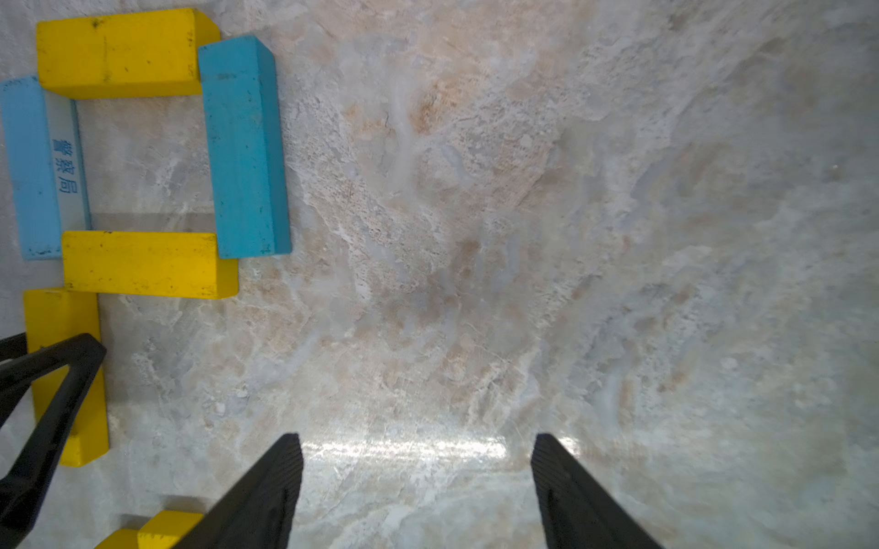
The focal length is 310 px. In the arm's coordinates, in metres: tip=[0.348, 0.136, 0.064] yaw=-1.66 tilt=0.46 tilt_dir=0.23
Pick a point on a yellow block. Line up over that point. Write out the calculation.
Yellow block: pixel (142, 264)
Going straight down, the gripper lands at: (440, 386)
Offset right in the image ≈ -0.146 m
Offset up in the image ≈ 0.053 m
Image right, in the arm's axes = (cos(yaw), sin(yaw)) = (cos(-1.66), sin(-1.66)) = (-0.089, -0.996)
Image up, in the arm's axes = (-sin(yaw), cos(yaw)) = (0.996, -0.089)
Move = offset right × image right + offset up × image up = -0.146 × (-0.089, -0.996) + 0.053 × (0.996, -0.089) = (0.066, 0.141) m
Target = tip + move = (0.348, 0.136) + (0.066, 0.141) = (0.414, 0.277) m
Length of the move = √(0.066² + 0.141²) = 0.156 m
Lined up before moving (within 0.02 m)? 0.156 ≥ 0.02, so no
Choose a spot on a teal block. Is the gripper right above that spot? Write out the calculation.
Teal block: pixel (236, 63)
Going straight down, the gripper lands at: (440, 386)
Offset right in the image ≈ -0.090 m
Offset up in the image ≈ 0.137 m
Image right, in the arm's axes = (cos(yaw), sin(yaw)) = (cos(-1.66), sin(-1.66)) = (-0.089, -0.996)
Image up, in the arm's axes = (-sin(yaw), cos(yaw)) = (0.996, -0.089)
Move = offset right × image right + offset up × image up = -0.090 × (-0.089, -0.996) + 0.137 × (0.996, -0.089) = (0.144, 0.077) m
Target = tip + move = (0.348, 0.136) + (0.144, 0.077) = (0.492, 0.213) m
Length of the move = √(0.144² + 0.077²) = 0.163 m
Lined up (within 0.02 m)? 0.163 ≥ 0.02, so no
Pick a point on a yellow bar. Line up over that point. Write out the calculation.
Yellow bar: pixel (59, 311)
Going straight down, the gripper lands at: (440, 386)
Offset right in the image ≈ -0.199 m
Offset up in the image ≈ 0.030 m
Image right, in the arm's axes = (cos(yaw), sin(yaw)) = (cos(-1.66), sin(-1.66)) = (-0.089, -0.996)
Image up, in the arm's axes = (-sin(yaw), cos(yaw)) = (0.996, -0.089)
Move = offset right × image right + offset up × image up = -0.199 × (-0.089, -0.996) + 0.030 × (0.996, -0.089) = (0.048, 0.196) m
Target = tip + move = (0.348, 0.136) + (0.048, 0.196) = (0.396, 0.332) m
Length of the move = √(0.048² + 0.196²) = 0.202 m
Lined up before moving (within 0.02 m)? 0.202 ≥ 0.02, so no
